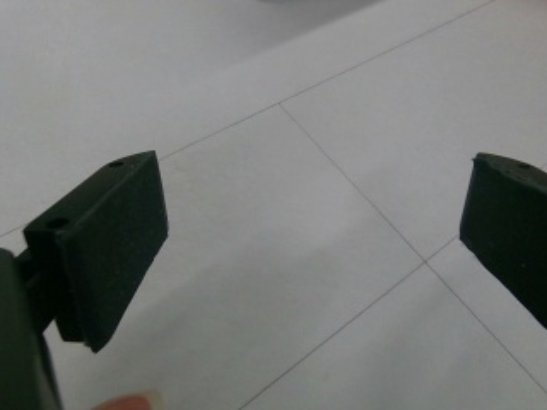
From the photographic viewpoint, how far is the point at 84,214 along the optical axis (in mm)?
69

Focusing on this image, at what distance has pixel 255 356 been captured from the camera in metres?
0.12

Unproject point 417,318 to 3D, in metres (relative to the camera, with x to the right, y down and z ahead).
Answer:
(0.049, 0.038, 0.123)

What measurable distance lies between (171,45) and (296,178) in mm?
98

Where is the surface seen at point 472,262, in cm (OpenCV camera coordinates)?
(7.4, 2.1, 13.4)

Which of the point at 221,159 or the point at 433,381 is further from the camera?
the point at 221,159

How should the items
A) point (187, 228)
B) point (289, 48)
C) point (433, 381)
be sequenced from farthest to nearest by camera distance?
point (289, 48) > point (187, 228) > point (433, 381)

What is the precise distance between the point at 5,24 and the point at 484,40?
0.25m

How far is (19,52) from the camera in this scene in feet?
0.59

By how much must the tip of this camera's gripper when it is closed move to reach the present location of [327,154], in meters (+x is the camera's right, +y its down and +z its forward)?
(0.014, -0.017, 0.049)

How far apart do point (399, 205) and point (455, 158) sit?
39mm

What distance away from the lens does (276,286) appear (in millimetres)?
127

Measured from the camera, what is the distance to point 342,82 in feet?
0.58

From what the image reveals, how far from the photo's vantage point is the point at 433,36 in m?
0.20

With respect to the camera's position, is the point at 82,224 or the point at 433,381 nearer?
the point at 82,224

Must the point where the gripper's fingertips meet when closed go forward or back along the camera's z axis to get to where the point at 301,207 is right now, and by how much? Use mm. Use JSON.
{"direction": "forward", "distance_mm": 35}

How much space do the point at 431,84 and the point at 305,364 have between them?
145 millimetres

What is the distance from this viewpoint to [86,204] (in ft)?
0.24

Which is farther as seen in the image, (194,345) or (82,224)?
(194,345)

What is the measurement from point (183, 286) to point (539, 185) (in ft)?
0.34

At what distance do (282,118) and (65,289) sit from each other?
11.9cm

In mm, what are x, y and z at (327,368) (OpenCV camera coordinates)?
(17, 51, 114)

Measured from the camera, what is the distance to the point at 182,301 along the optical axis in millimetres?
123

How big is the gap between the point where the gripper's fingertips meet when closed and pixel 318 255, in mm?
35

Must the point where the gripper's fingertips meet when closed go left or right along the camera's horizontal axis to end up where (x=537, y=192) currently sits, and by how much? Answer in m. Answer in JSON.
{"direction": "right", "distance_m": 0.044}

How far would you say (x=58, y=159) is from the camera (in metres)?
0.15

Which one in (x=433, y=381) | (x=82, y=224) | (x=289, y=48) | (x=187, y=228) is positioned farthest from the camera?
(x=289, y=48)
